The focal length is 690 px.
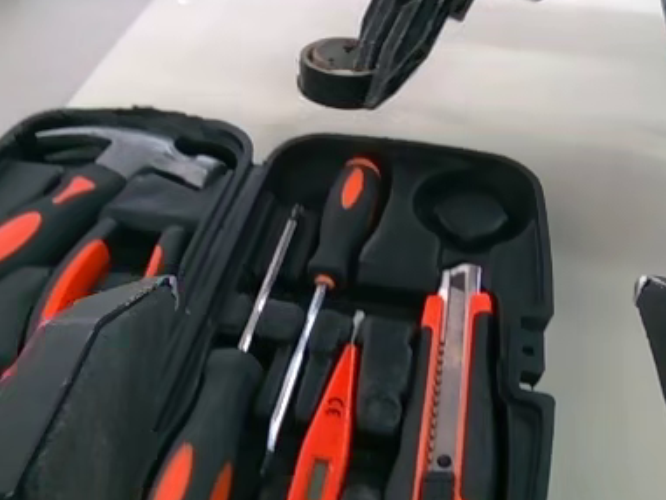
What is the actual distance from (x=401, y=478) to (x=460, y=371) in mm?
47

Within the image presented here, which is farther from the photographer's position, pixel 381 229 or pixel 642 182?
pixel 642 182

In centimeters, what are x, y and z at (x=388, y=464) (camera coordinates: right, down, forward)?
(2.1, 8.0, 25.7)

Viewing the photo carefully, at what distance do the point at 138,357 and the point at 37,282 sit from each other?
242 millimetres

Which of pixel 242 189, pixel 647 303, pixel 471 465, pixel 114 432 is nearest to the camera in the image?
pixel 114 432

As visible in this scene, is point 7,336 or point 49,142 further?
point 49,142

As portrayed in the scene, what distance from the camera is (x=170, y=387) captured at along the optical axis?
263 millimetres

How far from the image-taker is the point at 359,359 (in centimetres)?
28.0

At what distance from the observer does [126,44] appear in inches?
20.11

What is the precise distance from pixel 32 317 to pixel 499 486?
0.653 feet

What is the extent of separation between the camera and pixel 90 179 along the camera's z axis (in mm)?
351

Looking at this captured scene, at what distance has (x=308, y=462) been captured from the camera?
24.4cm

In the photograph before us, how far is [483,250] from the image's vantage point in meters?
0.321

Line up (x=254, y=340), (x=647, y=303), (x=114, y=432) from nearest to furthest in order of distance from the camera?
(x=114, y=432) → (x=647, y=303) → (x=254, y=340)

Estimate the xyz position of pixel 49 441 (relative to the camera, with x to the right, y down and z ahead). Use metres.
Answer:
(-0.026, 0.017, 0.063)

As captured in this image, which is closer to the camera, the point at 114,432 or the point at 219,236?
the point at 114,432

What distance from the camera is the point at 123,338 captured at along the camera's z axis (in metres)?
0.082

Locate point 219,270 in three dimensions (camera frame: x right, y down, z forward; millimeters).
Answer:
(-50, 9, 304)

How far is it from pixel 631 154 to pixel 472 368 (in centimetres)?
20.2

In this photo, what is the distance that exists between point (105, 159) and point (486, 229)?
0.652ft

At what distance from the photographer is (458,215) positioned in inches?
13.29

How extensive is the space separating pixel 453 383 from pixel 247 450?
0.266ft

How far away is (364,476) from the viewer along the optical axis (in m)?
0.252
